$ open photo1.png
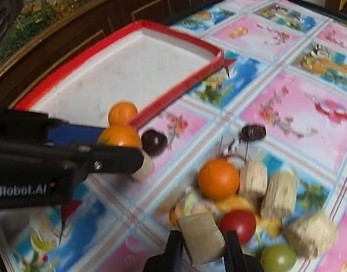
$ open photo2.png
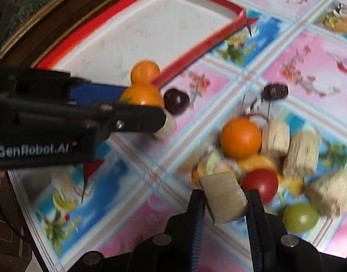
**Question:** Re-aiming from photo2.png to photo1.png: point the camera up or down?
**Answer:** Up

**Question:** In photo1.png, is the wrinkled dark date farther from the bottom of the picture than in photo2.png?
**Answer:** No

